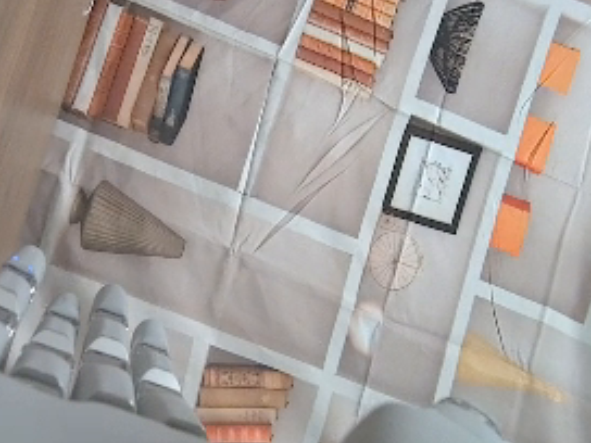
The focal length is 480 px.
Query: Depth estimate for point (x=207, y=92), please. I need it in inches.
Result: roughly 23.1 in
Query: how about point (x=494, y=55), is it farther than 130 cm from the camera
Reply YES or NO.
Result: NO
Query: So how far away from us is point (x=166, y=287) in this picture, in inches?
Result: roughly 20.9 in
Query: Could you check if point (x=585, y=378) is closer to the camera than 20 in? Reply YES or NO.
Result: NO
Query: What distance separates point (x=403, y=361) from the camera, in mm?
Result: roughly 623 mm
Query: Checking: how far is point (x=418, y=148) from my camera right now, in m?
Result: roughly 0.669 m
